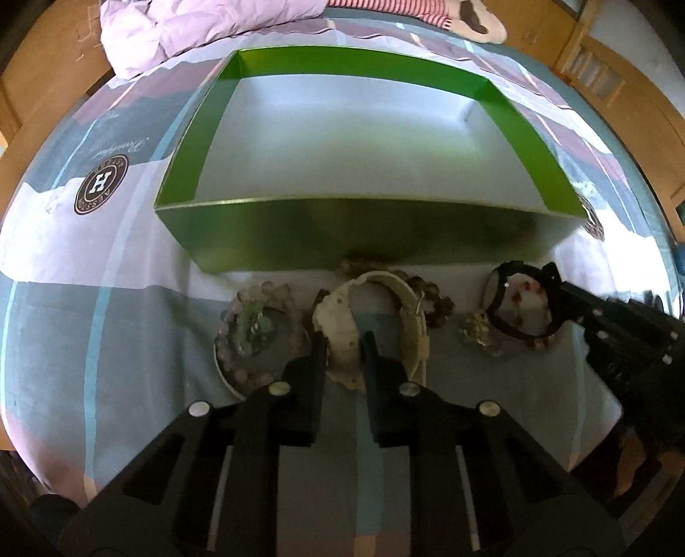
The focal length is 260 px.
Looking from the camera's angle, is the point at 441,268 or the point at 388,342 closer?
the point at 388,342

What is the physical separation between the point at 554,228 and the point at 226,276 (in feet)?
0.74

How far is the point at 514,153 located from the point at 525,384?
21.3cm

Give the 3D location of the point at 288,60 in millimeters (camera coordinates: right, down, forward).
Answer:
(-52, -206, 190)

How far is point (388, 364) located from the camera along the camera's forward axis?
95mm

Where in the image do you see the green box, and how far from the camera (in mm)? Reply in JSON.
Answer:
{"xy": [343, 142], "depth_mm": 219}

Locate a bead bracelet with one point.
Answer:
(253, 326)

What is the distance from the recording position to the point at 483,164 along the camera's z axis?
0.24m

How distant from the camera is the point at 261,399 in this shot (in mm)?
71

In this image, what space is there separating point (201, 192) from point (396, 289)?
5.34 inches

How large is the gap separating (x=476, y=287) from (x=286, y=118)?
0.23 metres

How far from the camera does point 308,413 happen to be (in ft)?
0.23

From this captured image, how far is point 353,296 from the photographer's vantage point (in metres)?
0.16

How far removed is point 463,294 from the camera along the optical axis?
17.3 centimetres

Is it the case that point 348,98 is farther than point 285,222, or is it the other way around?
point 348,98

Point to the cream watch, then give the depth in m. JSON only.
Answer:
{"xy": [338, 326], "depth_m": 0.118}

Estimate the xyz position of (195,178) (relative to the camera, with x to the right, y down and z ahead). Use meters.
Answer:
(-0.091, -0.057, 0.136)

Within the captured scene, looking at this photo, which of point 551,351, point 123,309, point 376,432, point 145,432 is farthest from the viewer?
point 551,351

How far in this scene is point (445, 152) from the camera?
0.23m

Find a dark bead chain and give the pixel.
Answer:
(428, 296)

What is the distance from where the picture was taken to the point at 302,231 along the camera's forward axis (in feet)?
0.41
